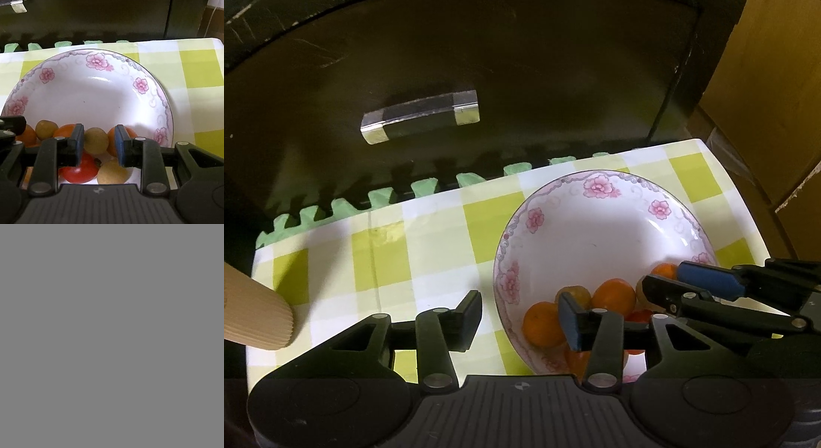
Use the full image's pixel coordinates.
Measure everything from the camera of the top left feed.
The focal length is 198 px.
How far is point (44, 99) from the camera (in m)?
0.23
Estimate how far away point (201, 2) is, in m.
0.20
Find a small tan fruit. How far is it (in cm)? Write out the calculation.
Pixel: (95, 139)
Endpoints: (95, 156), (97, 127)
Span in the image = √((97 - 95)² + (156 - 127)²) = 29 px
Actual span ≈ 2.6 cm
Distance from the camera = focal length × actual span / span in the image = 198 × 2.6 / 29 = 17.8 cm
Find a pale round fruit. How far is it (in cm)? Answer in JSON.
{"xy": [112, 172], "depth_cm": 16.1}
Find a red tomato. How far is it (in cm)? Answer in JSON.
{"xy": [80, 171], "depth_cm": 16.6}
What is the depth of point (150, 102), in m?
0.20
